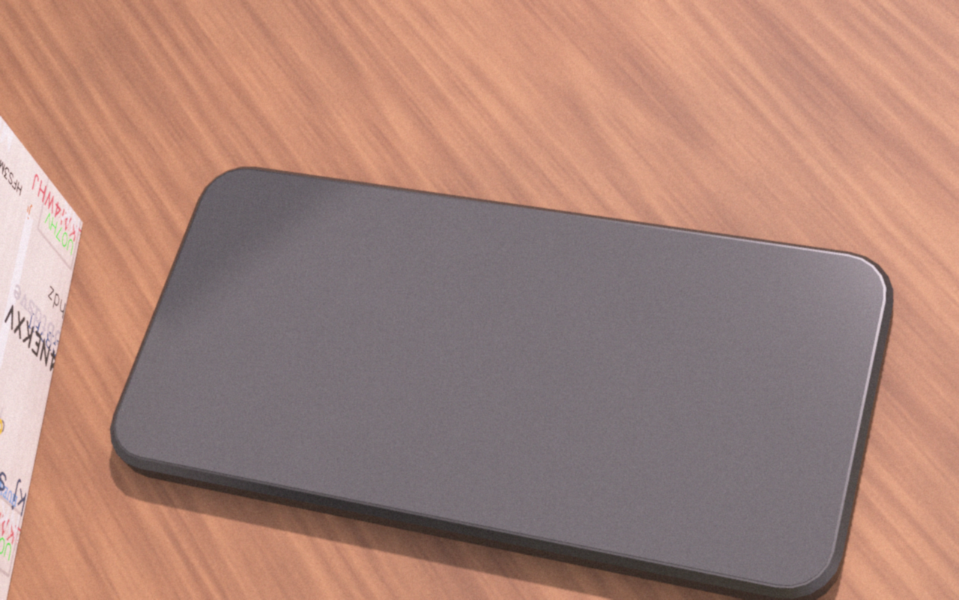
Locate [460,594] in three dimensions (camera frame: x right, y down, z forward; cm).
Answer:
(-0.4, 5.8, 35.8)

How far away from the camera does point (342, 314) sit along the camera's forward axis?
1.259 feet

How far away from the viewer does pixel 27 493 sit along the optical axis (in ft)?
1.27

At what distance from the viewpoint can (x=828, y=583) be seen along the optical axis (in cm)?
33.8

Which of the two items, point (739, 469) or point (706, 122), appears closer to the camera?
point (739, 469)

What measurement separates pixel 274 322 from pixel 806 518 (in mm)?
120

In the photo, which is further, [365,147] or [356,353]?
[365,147]

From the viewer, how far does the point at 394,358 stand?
14.81 inches

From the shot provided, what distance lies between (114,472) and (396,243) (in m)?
0.08

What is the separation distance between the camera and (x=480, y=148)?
40.7 centimetres

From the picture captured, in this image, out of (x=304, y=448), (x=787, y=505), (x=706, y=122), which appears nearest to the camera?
(x=787, y=505)

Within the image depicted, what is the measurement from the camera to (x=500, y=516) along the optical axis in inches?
13.97

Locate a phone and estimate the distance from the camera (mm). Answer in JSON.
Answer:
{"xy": [517, 379], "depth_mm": 368}

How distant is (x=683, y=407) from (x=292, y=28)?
0.471ft

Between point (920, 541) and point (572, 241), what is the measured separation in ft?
0.31

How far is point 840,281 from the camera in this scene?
364mm

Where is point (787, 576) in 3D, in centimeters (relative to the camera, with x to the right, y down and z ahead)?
(5.7, 5.2, 33.7)

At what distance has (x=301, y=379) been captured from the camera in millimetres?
378
